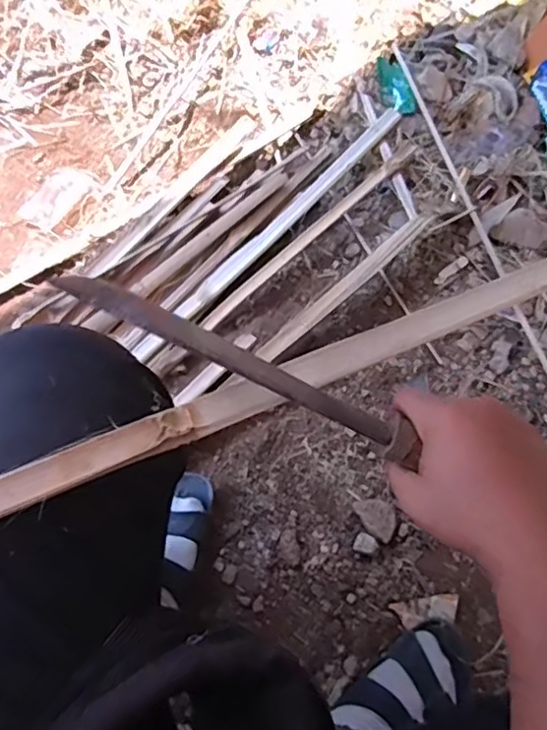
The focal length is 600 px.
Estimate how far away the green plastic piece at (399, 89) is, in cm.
103.6
